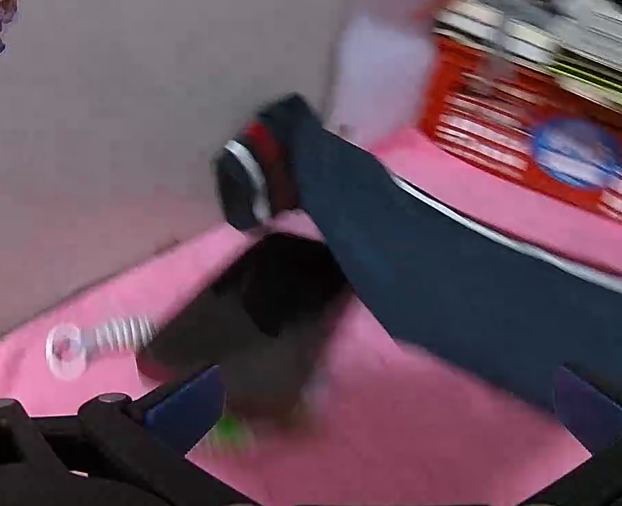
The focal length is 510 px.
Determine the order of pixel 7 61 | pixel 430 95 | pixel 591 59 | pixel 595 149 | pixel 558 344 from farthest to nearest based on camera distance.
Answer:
pixel 430 95, pixel 595 149, pixel 591 59, pixel 558 344, pixel 7 61

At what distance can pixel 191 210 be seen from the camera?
33.5 centimetres

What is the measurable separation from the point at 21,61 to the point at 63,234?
98 mm

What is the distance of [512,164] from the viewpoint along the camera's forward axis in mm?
532

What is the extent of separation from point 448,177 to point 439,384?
0.983ft

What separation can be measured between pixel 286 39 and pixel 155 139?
0.12 metres

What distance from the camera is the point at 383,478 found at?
0.20 m

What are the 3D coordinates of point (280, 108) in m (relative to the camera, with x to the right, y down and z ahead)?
(-0.022, -0.095, 0.330)

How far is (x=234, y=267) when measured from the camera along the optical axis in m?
0.30

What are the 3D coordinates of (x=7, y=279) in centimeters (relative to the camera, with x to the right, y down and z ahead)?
(-16.2, 1.4, 23.7)

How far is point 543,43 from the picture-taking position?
17.74 inches

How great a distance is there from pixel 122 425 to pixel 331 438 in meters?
0.15

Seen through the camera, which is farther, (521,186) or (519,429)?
(521,186)

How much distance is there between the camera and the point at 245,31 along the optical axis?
303mm

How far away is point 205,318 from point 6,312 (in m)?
0.12

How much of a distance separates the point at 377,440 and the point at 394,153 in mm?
360

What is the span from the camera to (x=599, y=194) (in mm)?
485

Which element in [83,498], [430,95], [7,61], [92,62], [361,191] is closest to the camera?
[83,498]

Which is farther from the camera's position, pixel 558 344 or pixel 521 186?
pixel 521 186

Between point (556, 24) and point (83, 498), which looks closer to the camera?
point (83, 498)

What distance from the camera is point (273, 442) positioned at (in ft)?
0.69

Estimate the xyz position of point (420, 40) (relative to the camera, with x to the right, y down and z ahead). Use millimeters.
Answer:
(110, -224, 498)

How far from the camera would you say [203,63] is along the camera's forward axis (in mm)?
289
